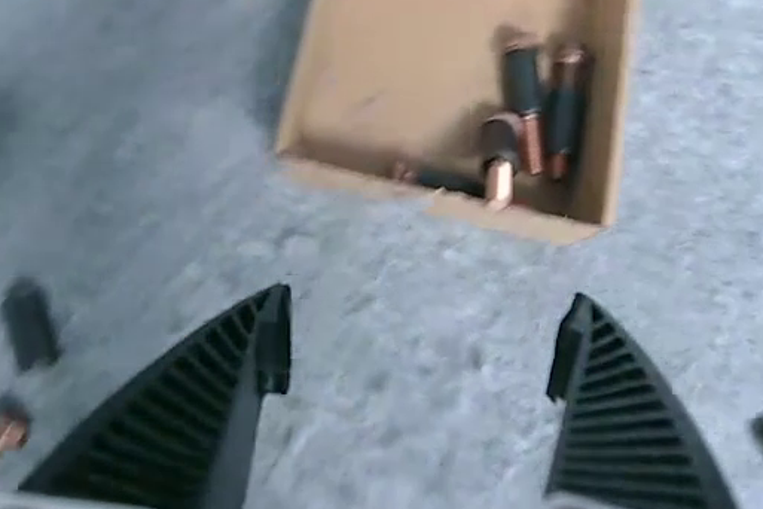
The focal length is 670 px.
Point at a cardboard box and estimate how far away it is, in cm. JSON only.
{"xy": [417, 17], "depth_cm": 36.7}
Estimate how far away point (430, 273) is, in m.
0.332
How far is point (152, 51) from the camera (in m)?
0.356
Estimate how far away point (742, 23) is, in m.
0.377
